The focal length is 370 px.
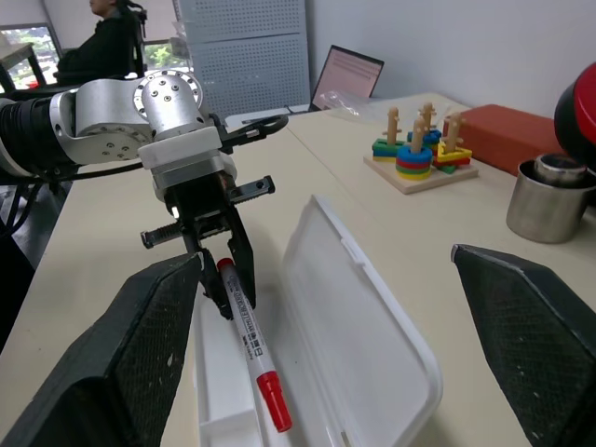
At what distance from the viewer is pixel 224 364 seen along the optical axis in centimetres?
28.5

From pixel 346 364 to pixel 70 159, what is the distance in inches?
11.07

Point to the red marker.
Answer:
(249, 352)

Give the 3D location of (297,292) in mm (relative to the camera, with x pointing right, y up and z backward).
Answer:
(4, -62, -336)

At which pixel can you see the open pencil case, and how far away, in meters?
[358, 345], 0.236 meters

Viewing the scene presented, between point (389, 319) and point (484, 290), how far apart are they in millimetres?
129

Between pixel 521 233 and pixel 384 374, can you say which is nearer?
pixel 384 374

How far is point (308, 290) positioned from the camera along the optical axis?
31.5cm

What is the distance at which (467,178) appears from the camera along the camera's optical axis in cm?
53.1

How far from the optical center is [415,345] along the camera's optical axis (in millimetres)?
183

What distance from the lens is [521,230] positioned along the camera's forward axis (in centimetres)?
42.2

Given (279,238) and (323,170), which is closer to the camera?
(279,238)

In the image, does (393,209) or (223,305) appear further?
(393,209)

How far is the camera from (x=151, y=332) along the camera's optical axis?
6.9cm

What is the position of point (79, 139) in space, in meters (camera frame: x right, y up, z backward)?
(-0.173, 0.070, -0.294)

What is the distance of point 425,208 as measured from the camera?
1.573ft

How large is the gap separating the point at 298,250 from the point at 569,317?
0.283 m

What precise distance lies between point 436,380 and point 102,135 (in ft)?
0.963

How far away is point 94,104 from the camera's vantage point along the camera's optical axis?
11.41 inches
